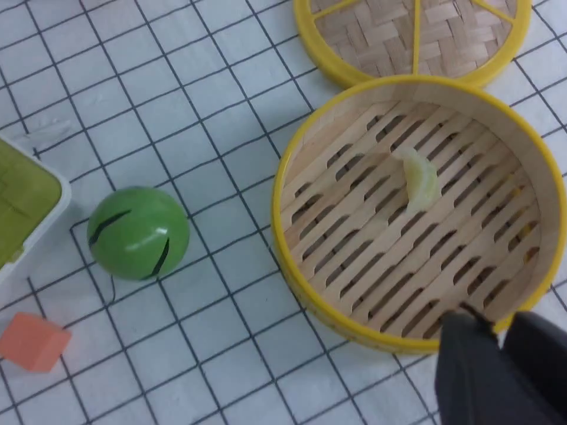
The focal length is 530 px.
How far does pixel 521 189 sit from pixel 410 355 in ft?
0.515

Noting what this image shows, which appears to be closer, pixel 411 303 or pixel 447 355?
pixel 447 355

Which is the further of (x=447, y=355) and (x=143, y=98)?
(x=143, y=98)

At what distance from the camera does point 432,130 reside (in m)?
0.451

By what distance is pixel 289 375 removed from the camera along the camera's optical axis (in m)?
0.418

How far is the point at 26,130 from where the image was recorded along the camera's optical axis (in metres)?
0.488

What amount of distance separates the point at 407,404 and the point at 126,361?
0.728 ft

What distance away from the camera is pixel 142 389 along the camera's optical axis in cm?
41.4

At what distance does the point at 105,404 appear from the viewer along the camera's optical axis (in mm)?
410

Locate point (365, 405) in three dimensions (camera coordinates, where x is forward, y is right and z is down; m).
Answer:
(0.413, 0.063, 0.150)

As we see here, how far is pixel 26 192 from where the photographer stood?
0.377 meters

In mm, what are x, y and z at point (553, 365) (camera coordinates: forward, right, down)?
(96, 48, 28)

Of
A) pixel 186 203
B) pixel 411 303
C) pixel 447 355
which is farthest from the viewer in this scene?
pixel 186 203

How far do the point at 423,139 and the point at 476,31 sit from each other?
0.445 ft

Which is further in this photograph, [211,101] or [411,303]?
[211,101]

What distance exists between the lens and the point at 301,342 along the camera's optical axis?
425 mm

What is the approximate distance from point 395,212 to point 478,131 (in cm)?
9.4

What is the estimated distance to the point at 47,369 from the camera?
0.406m

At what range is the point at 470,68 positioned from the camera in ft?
1.611

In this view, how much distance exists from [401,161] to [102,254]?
0.827ft

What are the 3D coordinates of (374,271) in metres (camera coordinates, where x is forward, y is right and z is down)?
(0.424, 0.072, 0.047)

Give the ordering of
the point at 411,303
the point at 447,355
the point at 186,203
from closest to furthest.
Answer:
the point at 447,355, the point at 411,303, the point at 186,203

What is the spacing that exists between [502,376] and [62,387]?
0.397 meters
